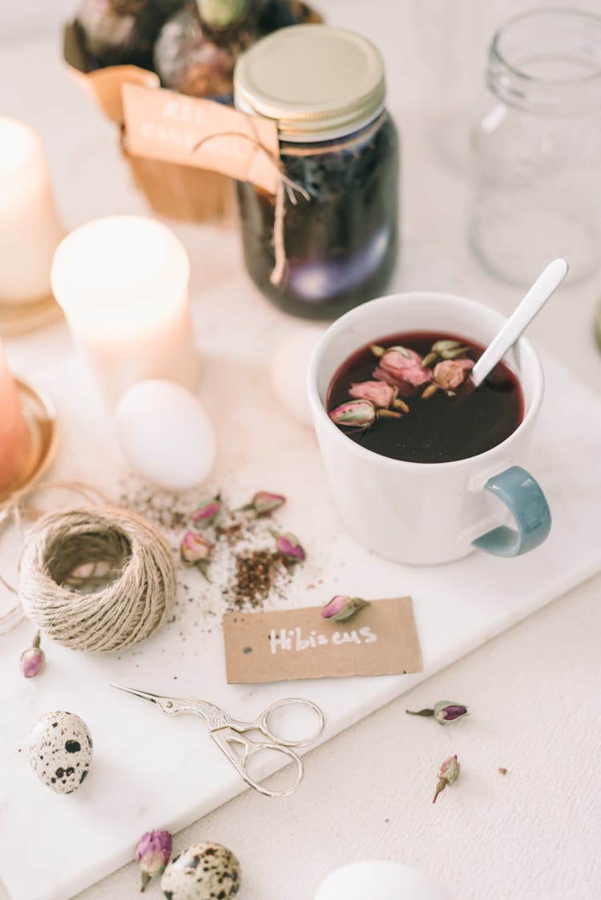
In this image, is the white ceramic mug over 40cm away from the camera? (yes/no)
yes
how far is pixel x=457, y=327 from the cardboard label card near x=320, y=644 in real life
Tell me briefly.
15.0cm
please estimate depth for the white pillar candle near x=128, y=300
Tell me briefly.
It's about 63.5cm away.
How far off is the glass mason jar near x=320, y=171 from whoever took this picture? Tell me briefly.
Roughly 64.6cm.
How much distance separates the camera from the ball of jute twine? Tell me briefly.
I'd estimate 62.1cm.
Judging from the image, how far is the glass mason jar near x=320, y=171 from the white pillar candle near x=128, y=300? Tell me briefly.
It's about 10.6cm.
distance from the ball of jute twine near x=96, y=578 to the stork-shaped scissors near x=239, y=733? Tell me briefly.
9.8cm or so.
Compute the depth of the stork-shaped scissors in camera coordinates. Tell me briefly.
Its depth is about 57.7cm.
